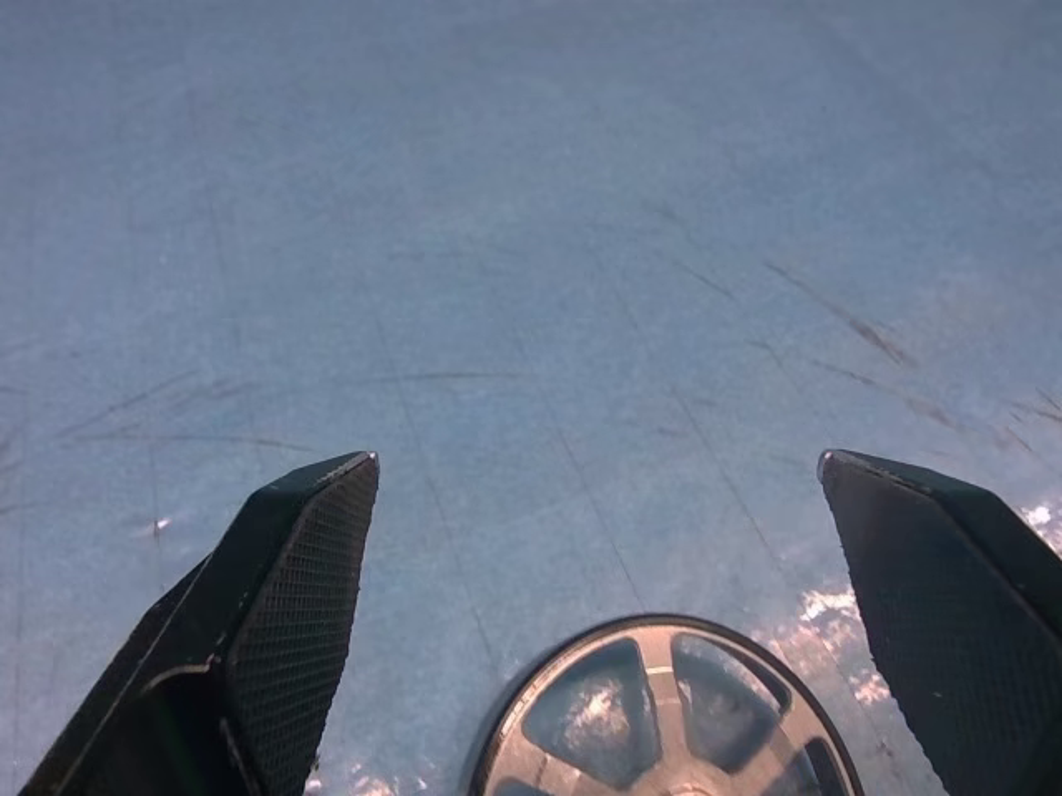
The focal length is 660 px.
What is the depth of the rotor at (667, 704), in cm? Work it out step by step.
Actual span ≈ 7.7 cm
Opposite edges: (500, 704), (818, 704)
Span in pixels = 818 - 500 = 318 px
Depth = focal length × actual span / span in pixels = 660 × 7.7 / 318 = 16.0 cm
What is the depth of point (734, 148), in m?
0.283
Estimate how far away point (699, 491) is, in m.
0.200
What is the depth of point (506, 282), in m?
0.245
